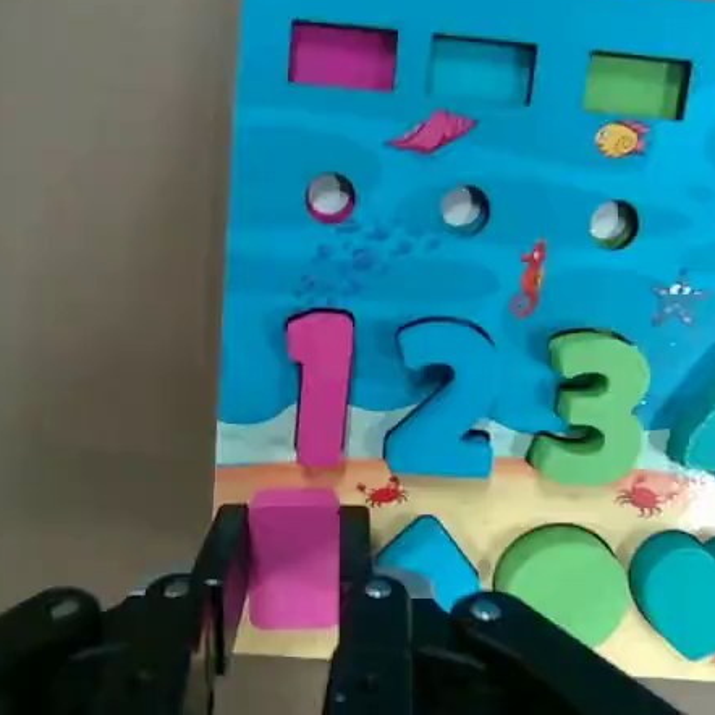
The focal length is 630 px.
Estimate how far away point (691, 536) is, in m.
0.164
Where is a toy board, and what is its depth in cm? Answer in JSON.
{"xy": [533, 301], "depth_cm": 15.3}
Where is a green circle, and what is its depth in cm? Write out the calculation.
Position in the image: (558, 568)
Opposite edges: (514, 543), (626, 611)
Size in pixels = √((626 - 514)² + (611 - 543)²) = 131 px
Real size ≈ 3.5 cm
Depth = focal length · real size / size in pixels = 630 · 3.5 / 131 = 16.8 cm
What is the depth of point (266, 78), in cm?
14.3
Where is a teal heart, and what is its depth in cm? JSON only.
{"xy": [702, 592], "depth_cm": 16.3}
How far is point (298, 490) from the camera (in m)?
0.151
